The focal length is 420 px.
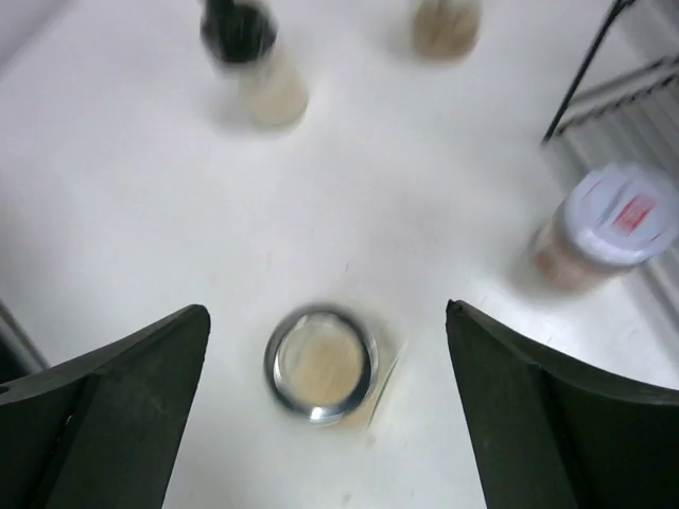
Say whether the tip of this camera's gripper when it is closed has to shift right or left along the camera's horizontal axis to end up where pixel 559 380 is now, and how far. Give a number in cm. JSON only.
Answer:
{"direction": "right", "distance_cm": 4.6}

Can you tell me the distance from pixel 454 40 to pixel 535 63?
80mm

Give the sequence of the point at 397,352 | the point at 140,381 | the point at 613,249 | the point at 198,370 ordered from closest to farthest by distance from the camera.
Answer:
the point at 140,381 < the point at 198,370 < the point at 613,249 < the point at 397,352

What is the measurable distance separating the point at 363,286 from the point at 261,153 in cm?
17.2

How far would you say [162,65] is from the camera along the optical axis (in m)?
0.475

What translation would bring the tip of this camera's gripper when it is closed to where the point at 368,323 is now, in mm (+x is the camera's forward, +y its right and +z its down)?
(202, 28, 36)

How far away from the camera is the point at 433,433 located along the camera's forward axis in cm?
31.8

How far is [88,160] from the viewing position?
456 mm

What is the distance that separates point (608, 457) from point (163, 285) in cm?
39.6

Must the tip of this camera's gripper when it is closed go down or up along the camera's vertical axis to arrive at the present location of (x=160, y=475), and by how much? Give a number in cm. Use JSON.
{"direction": "down", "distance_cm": 3.9}

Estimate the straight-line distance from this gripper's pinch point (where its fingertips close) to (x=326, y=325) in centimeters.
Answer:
21.0

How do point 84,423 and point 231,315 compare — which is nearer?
point 84,423

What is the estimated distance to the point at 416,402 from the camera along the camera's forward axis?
1.071ft

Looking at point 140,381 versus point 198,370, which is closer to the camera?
point 140,381

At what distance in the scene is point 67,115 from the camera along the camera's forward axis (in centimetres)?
48.2

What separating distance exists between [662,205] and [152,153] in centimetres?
44.5

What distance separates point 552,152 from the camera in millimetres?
362

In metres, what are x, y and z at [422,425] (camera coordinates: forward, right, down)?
(0.321, 0.062, 0.129)

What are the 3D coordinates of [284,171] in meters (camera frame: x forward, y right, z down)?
(0.406, -0.055, -0.084)

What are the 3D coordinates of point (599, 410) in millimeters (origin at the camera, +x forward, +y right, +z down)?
(61, 38, 23)

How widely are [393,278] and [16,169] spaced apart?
446 millimetres

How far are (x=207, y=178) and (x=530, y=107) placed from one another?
31.5cm

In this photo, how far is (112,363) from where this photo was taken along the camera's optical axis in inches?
3.60

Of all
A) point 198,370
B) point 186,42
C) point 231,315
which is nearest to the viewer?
point 198,370

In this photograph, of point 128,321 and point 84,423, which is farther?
point 128,321

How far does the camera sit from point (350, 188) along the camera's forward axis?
389 mm

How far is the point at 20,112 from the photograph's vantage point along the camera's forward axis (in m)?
0.496
